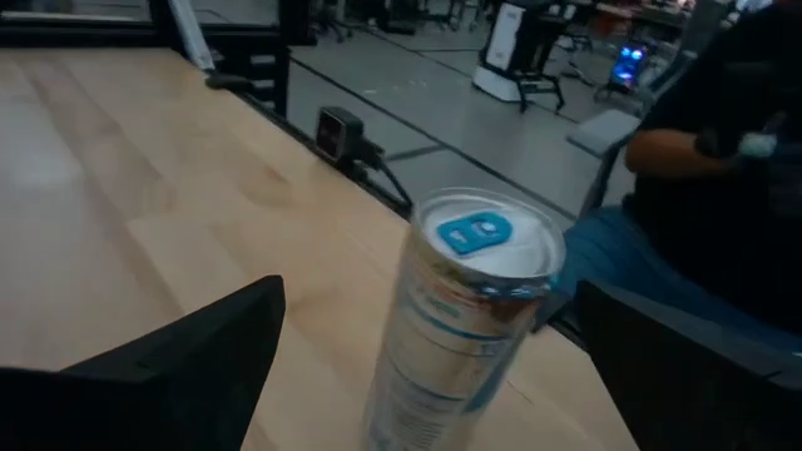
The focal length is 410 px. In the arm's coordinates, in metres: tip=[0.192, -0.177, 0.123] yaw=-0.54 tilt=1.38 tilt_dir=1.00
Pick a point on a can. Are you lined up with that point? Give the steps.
Can: pixel (466, 312)
Where the gripper would land, going straight down: below the picture
Gap right in the picture ~ 0.013 m
Gap up in the picture ~ 0.015 m
Picture right, in the arm's axes = (cos(yaw), sin(yaw)) = (cos(-0.54), sin(-0.54)) = (0.858, -0.514)
Picture up, in the arm's axes = (-sin(yaw), cos(yaw)) = (0.514, 0.858)
Move = gap right * picture right + gap up * picture up = 0.013 * (0.858, -0.514) + 0.015 * (0.514, 0.858) = (0.019, 0.006) m
Goal = tip + move = (0.192, -0.177) + (0.019, 0.006) = (0.211, -0.171) m
Length of the move = sqrt(0.019**2 + 0.006**2) = 0.01992 m
Lined up (within 0.02 m)? 0.01992 < 0.02, so yes
